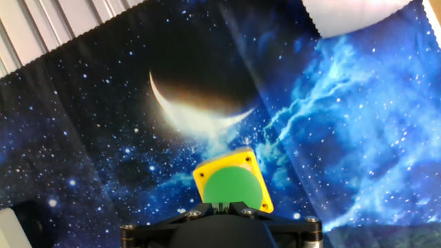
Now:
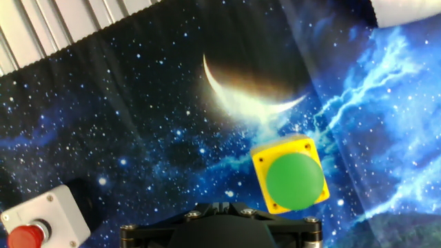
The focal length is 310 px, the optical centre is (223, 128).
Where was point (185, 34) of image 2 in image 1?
[131, 53]
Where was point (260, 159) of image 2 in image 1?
[201, 174]
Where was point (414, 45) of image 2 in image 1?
[360, 54]
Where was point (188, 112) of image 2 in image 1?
[136, 130]
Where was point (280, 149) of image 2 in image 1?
[220, 163]
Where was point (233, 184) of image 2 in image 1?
[185, 202]
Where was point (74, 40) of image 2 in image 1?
[23, 64]
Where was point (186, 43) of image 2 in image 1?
[132, 61]
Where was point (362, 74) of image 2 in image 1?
[310, 84]
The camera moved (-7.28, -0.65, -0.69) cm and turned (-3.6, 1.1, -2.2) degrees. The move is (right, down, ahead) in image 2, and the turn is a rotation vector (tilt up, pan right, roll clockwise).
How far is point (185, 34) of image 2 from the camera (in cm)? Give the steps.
In image 1: (131, 53)
Lens distortion: small
Without the rotation = (131, 53) rotated by (3.6, -1.1, 2.2) degrees = (126, 28)
Disparity in x = 126 - 185 = -59 px
Pixels from centre = 126 - 223 = -97 px
Depth = (focal length * move right - pixels from centre * move ahead) / disparity = (310 * (-7.28) - (-97) * (-0.69)) / (-59) = (-2256.8 - 66.93) / (-59) = -2323.73 / (-59) = 39.4 cm
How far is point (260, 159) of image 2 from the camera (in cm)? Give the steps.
In image 1: (201, 174)
Lens distortion: small
Without the rotation = (201, 174) rotated by (3.6, -1.1, 2.2) degrees = (194, 153)
Disparity in x = 194 - 260 = -66 px
Pixels from centre = 194 - 223 = -29 px
Depth = (focal length * move right - pixels from centre * move ahead) / disparity = (310 * (-7.28) - (-29) * (-0.69)) / (-66) = (-2256.8 - 20.01) / (-66) = -2276.81 / (-66) = 34.5 cm
